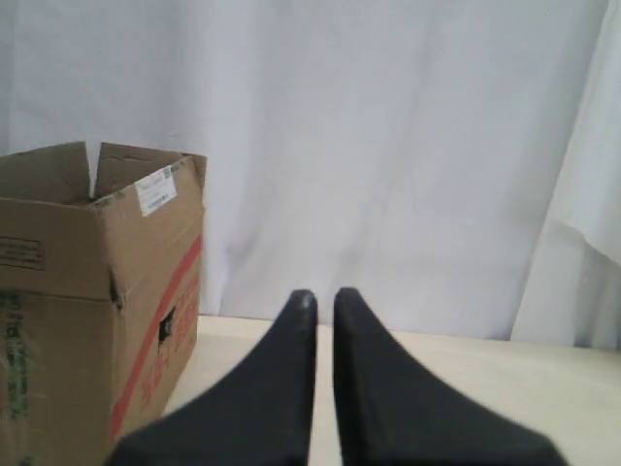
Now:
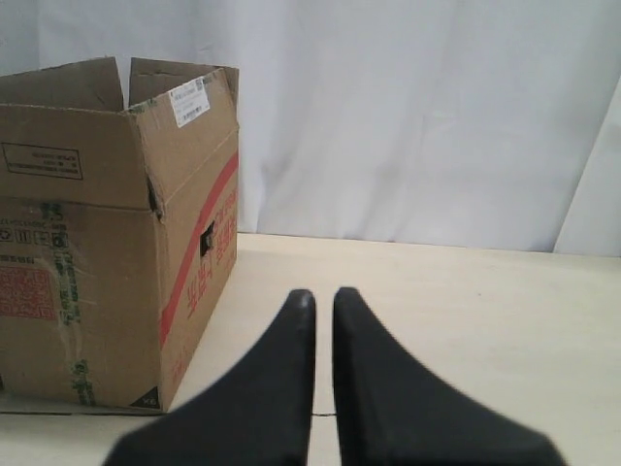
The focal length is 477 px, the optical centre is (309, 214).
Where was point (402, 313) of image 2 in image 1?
hidden
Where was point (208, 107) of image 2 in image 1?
[174, 194]
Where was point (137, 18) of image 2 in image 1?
[111, 107]
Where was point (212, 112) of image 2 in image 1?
[179, 198]
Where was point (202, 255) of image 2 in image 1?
[160, 343]
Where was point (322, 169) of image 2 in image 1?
[285, 252]
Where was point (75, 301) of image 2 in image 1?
[23, 394]
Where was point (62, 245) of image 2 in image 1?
[16, 335]
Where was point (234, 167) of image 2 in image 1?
[197, 251]
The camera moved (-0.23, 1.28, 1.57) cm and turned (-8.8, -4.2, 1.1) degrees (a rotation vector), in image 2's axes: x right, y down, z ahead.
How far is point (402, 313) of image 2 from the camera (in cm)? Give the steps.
Match in image 1: hidden, so can't triangulate
Depth by eye ~ 55.4 cm
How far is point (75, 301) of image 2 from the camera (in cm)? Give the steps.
Match in image 1: (23, 394)
Lens distortion: small
With the camera's turn undone = (23, 394) rotated by (8.8, 4.2, -1.1) degrees = (82, 314)
Parallax in y = 314 - 301 = 13 px
Pixels from centre = 314 - 214 = 100 px
Depth = (focal length * move down - pixels from centre * move ahead) / parallax = (477 * 1.28 - 100 * 1.57) / 13 = (610.56 - 157) / 13 = 453.56 / 13 = 34.9 cm
